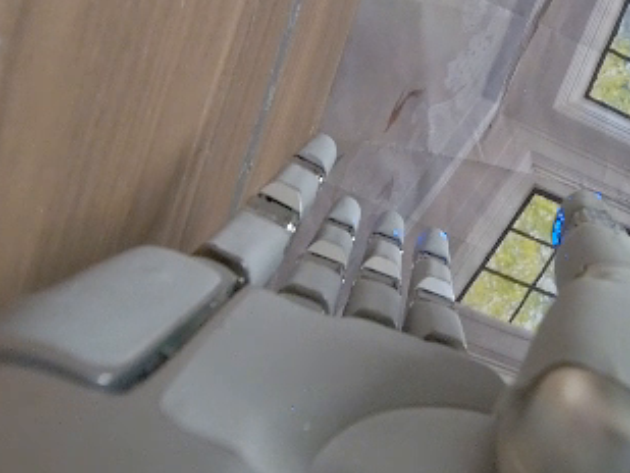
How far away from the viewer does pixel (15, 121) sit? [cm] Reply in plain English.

The camera is separated from pixel (15, 121) by 10.8 cm.

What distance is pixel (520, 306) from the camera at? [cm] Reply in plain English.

Measured from the camera, pixel (520, 306) is 53.6 cm away.

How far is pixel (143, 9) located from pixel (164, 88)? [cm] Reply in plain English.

The actual distance between pixel (143, 9) and pixel (164, 88) is close to 2.9 cm.

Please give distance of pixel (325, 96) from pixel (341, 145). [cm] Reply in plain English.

The distance separating pixel (325, 96) and pixel (341, 145) is roughly 5.7 cm.

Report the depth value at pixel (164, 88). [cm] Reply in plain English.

The distance from the camera to pixel (164, 88) is 16.1 cm.

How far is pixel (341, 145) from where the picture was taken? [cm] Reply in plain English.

Pixel (341, 145) is at a depth of 52.4 cm.

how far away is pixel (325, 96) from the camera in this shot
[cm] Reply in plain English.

From the look of it, pixel (325, 96) is 49.3 cm from the camera.

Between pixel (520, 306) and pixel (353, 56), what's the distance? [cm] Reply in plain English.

Measured in 3D, the distance from pixel (520, 306) to pixel (353, 56) is 34.8 cm.

